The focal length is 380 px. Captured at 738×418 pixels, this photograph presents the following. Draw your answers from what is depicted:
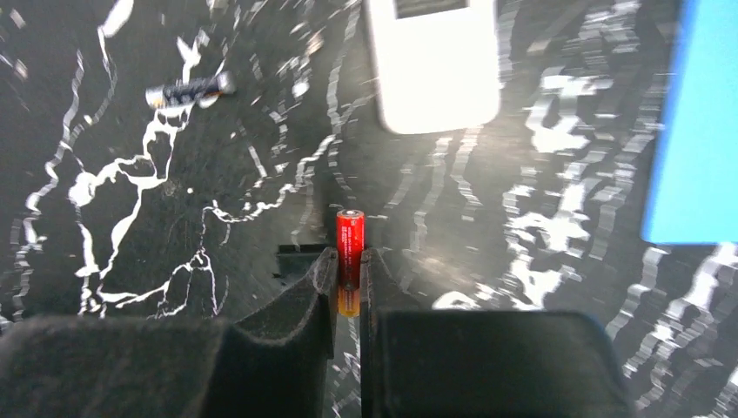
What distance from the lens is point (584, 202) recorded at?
21.0cm

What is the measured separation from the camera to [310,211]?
0.208 metres

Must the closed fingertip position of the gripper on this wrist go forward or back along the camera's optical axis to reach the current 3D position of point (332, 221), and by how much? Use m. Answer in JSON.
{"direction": "forward", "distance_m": 0.061}

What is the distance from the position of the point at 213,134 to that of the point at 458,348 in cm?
19.5

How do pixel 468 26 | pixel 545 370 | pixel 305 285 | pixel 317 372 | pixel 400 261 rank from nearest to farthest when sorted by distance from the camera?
pixel 545 370 < pixel 317 372 < pixel 305 285 < pixel 468 26 < pixel 400 261

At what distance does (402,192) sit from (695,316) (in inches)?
7.82

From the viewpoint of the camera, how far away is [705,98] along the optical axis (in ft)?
0.638

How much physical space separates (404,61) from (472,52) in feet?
0.104

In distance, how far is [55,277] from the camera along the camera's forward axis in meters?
0.216

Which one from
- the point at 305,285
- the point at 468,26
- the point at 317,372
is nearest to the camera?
the point at 317,372

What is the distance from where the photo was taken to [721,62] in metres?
0.190

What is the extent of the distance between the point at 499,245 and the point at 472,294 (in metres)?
0.034

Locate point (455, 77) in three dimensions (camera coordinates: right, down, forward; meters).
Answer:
(0.040, -0.063, 0.176)

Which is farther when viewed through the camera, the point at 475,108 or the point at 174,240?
the point at 174,240

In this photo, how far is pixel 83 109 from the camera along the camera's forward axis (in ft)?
0.631

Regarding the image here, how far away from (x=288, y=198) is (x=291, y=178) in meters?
0.011

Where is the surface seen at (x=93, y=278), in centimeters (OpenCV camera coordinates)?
(-16.0, 3.8, 21.6)

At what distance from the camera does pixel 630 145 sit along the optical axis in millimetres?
202

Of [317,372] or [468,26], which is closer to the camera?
[317,372]

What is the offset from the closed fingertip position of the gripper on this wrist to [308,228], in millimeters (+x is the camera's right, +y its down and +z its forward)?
(-26, -9, 62)

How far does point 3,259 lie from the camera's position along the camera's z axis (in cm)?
21.3

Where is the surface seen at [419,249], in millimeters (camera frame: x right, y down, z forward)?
(28, 21, 215)

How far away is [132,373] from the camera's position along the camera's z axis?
30 mm

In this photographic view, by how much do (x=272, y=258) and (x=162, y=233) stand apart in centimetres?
6.3

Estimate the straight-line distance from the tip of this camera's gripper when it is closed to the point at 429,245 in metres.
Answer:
0.078

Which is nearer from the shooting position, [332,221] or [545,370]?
[545,370]

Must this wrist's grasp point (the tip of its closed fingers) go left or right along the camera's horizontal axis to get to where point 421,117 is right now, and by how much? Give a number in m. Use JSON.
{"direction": "right", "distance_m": 0.033}
